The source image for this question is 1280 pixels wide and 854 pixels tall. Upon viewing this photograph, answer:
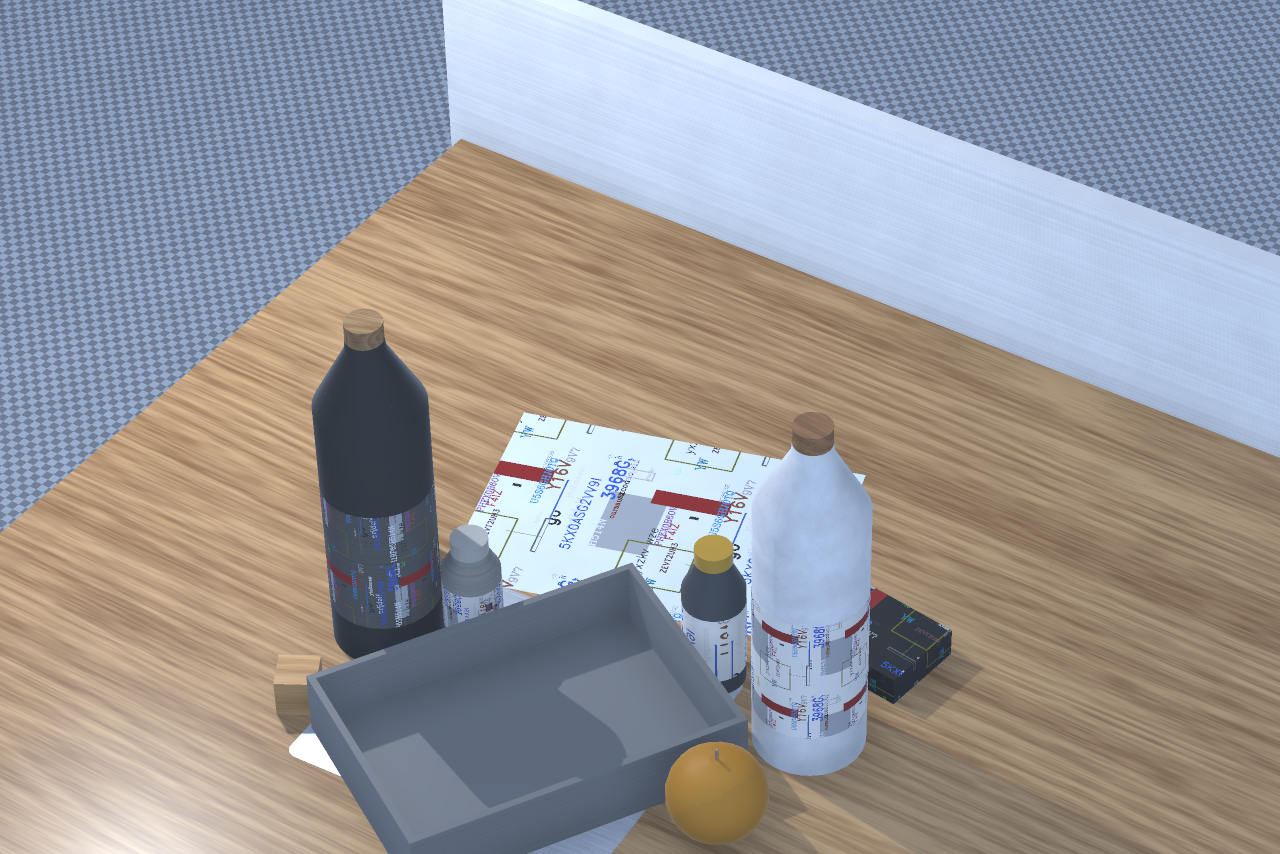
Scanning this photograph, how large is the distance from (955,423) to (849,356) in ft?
0.41

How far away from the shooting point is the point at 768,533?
2.72 m

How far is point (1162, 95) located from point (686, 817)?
2013mm

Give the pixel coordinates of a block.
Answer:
[294,682]

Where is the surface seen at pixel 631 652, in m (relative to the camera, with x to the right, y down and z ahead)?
(-0.007, 0.177, 2.963)

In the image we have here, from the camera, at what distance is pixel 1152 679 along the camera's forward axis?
2.93 m

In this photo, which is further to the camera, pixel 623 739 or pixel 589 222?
pixel 589 222

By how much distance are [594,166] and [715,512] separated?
45.2 cm

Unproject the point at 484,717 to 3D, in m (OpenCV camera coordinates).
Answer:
(-0.120, 0.224, 2.911)

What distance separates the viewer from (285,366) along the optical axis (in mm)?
3244

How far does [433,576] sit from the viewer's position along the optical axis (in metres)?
2.93

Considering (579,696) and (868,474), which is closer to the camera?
(579,696)

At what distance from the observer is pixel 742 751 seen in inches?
109.92

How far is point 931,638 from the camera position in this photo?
2.93 m

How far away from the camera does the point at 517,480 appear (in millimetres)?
3126

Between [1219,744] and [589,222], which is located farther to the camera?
[589,222]

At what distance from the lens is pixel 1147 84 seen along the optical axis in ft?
15.05

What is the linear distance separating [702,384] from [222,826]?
626 mm
